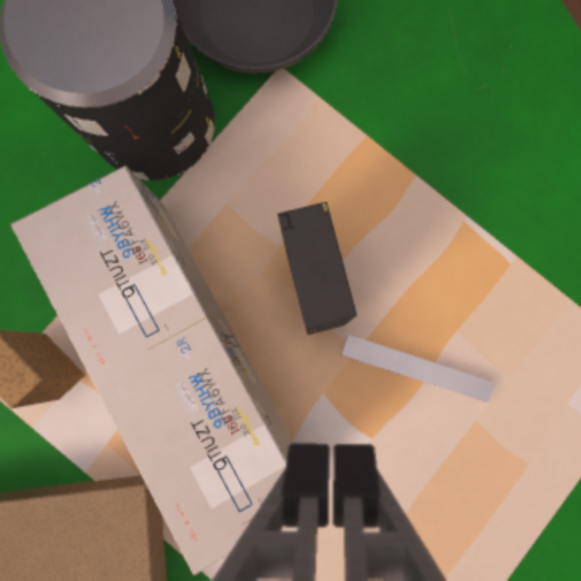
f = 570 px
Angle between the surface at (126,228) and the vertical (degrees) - 90 deg
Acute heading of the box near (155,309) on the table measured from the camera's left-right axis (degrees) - 61 deg
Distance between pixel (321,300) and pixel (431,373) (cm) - 12 centimeters
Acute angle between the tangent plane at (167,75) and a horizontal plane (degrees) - 89 deg
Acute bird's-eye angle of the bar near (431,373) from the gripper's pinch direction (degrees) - 17 deg
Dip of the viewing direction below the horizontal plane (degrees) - 83 deg
